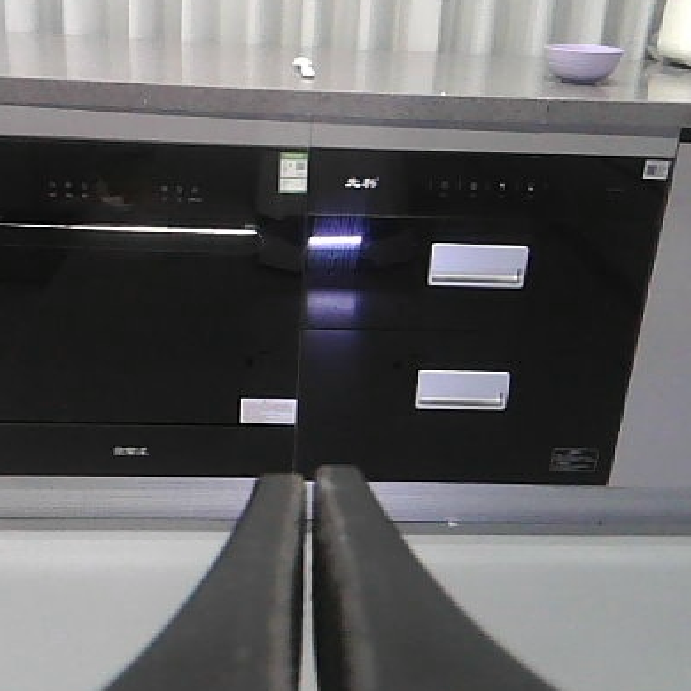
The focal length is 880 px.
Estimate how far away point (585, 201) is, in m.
1.42
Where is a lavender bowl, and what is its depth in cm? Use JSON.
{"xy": [576, 62], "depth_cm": 146.5}
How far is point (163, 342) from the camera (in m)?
1.47
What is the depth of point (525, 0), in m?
1.90
